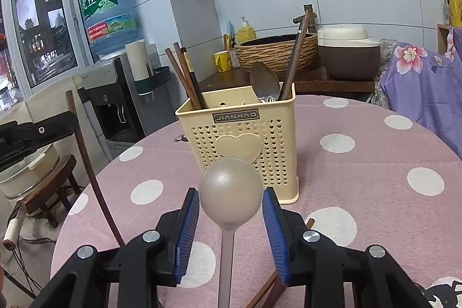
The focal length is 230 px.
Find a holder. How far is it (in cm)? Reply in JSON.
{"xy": [241, 127], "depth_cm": 25.9}
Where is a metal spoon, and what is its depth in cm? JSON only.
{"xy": [263, 81], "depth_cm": 27.6}
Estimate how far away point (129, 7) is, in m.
0.88
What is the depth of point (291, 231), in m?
0.09
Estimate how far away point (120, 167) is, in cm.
50.4
